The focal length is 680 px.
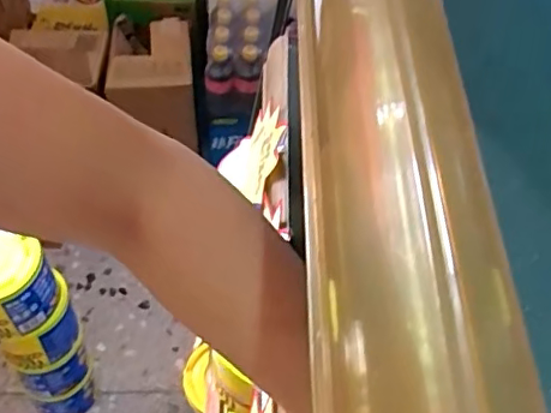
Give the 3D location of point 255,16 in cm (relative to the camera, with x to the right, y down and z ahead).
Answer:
(-4.3, -39.6, 141.5)

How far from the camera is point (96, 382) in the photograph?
4.254ft

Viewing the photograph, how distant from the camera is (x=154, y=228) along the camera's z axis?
329 mm

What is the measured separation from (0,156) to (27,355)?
0.859 m

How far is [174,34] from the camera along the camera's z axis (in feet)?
4.896

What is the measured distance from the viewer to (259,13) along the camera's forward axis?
1415 millimetres

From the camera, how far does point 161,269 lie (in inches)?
13.07

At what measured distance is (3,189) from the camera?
11.31 inches

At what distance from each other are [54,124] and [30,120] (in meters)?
0.011

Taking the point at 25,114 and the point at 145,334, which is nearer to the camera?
the point at 25,114

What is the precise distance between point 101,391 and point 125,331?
0.431 ft

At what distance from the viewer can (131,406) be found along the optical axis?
4.258ft

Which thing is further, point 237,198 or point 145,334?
point 145,334

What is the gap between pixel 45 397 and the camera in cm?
117.6

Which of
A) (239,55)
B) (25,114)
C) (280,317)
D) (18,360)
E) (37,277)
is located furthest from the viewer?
(239,55)

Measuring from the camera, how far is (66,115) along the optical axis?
0.978 feet

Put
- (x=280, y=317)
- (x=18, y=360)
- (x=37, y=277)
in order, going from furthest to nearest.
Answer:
(x=18, y=360) → (x=37, y=277) → (x=280, y=317)

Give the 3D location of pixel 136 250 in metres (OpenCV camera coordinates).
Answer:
(-0.068, 0.021, 0.329)

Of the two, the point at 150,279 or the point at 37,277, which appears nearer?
the point at 150,279

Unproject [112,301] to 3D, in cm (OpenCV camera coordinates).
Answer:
(-34.6, 20.2, 141.7)

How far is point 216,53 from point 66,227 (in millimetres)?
1072

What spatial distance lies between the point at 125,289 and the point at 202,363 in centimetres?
47.1

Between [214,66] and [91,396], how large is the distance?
674 millimetres
